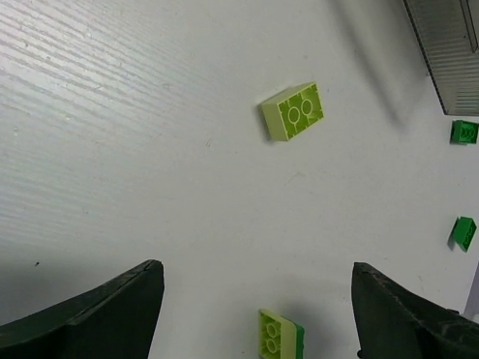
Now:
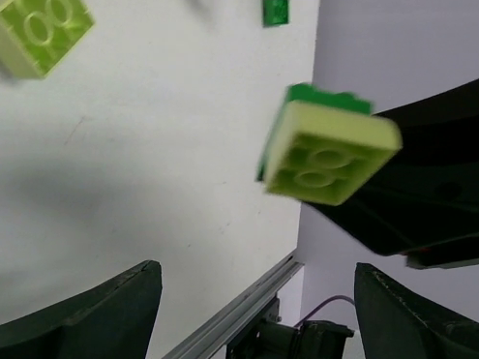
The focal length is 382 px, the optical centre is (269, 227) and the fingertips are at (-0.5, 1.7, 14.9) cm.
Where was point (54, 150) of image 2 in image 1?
[277, 187]
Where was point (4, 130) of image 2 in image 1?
[257, 167]
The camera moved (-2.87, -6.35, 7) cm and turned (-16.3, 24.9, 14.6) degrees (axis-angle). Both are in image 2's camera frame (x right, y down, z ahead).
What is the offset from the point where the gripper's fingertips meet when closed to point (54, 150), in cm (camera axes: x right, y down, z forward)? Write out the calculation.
Same point in image 1: (277, 187)
Lens distortion: small
Without the rotation = (277, 187) rotated by (16.3, -24.9, -14.6) degrees = (67, 83)
Shift in y = 83 − 150 = -67 px
Pixels from centre = 83 − 227 = -144 px
Depth = (focal length × move down − pixels from centre × move ahead) ÷ shift = (382 × (-6.35) − (-144) × 7) ÷ (-67) = (-2425.7 − (-1008)) ÷ (-67) = -1417.7 ÷ (-67) = 21.2 cm
Right of the camera ≈ -12.1 cm
Down from the camera ≈ -4.3 cm
From the fingertips = (right, down, depth) − fingertips = (-12.1, -4.3, 21.2) − (-0.5, 1.7, 14.9) = (-11.6, -6.0, 6.3) cm
Between the fingers? no
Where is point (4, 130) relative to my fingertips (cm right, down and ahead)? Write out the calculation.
Same point in image 1: (257, 167)
Lens distortion: small
Without the rotation = (257, 167) rotated by (16.3, -24.9, -14.6) degrees = (31, 60)
Shift in y = 60 − 130 = -70 px
Pixels from centre = 60 − 227 = -167 px
Depth = (focal length × move down − pixels from centre × move ahead) ÷ shift = (382 × (-6.35) − (-167) × 7) ÷ (-70) = (-2425.7 − (-1169)) ÷ (-70) = -1256.7 ÷ (-70) = 18.0 cm
Right of the camera ≈ -12.7 cm
Down from the camera ≈ -4.6 cm
From the fingertips = (right, down, depth) − fingertips = (-12.7, -4.6, 18.0) − (-0.5, 1.7, 14.9) = (-12.2, -6.3, 3.1) cm
Between the fingers? no
